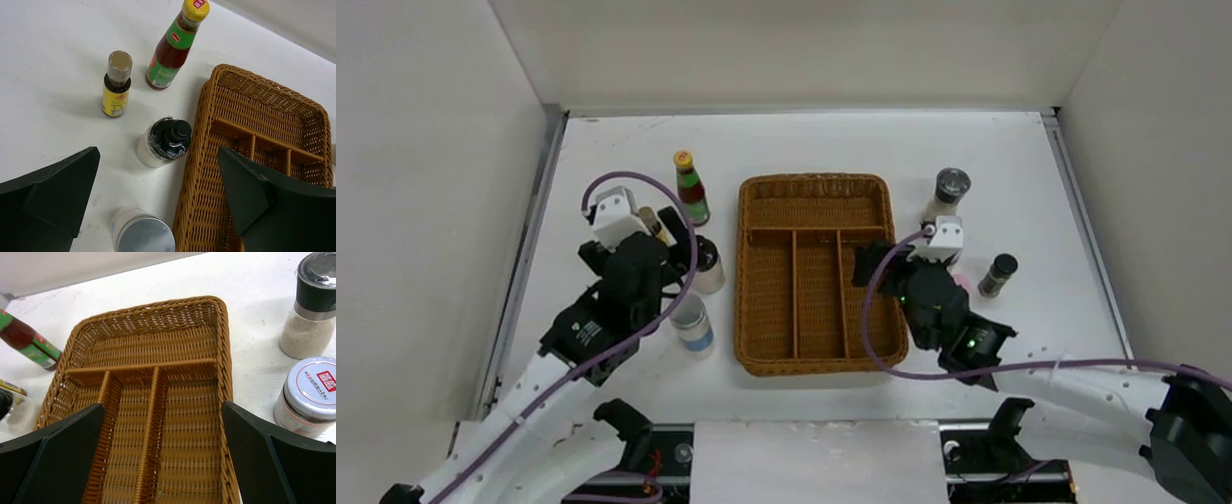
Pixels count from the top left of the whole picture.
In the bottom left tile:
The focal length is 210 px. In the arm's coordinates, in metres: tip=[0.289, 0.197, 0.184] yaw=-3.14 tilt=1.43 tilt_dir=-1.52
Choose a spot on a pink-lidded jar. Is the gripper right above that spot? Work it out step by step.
Pink-lidded jar: pixel (309, 396)
Going straight down, the gripper lands at: (201, 452)
Error right in the picture ≈ 0.118 m
Error up in the picture ≈ 0.024 m
Picture right, in the arm's axes = (cos(yaw), sin(yaw)) = (cos(-3.14), sin(-3.14)) = (-1.000, -0.002)
Picture up, in the arm's axes = (-sin(yaw), cos(yaw)) = (0.002, -1.000)
Move = error right × picture right + error up × picture up = 0.118 × (-1.000, -0.002) + 0.024 × (0.002, -1.000) = (-0.118, -0.024) m
Target = tip + move = (0.289, 0.197) + (-0.118, -0.024) = (0.171, 0.173) m
Distance to move = √((-0.118)² + (-0.024)²) = 0.120 m
Lined up (within 0.02 m)? 0.120 ≥ 0.02, so no
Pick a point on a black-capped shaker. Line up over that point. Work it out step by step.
Black-capped shaker: pixel (312, 309)
Going straight down, the gripper lands at: (201, 452)
Error right in the picture ≈ 0.154 m
Error up in the picture ≈ 0.126 m
Picture right, in the arm's axes = (cos(yaw), sin(yaw)) = (cos(-3.14), sin(-3.14)) = (-1.000, -0.002)
Picture up, in the arm's axes = (-sin(yaw), cos(yaw)) = (0.002, -1.000)
Move = error right × picture right + error up × picture up = 0.154 × (-1.000, -0.002) + 0.126 × (0.002, -1.000) = (-0.154, -0.126) m
Target = tip + move = (0.289, 0.197) + (-0.154, -0.126) = (0.135, 0.071) m
Distance to move = √((-0.154)² + (-0.126)²) = 0.199 m
Lined up to begin with (within 0.02 m)? 0.199 ≥ 0.02, so no
